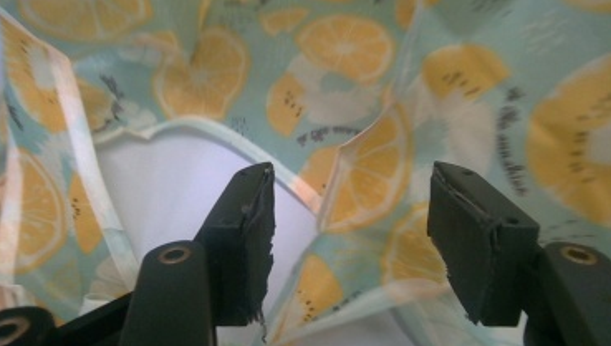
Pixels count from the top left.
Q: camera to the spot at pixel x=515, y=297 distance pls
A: Roughly 0.069 m
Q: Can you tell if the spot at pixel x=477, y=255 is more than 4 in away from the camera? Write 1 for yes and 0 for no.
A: 0
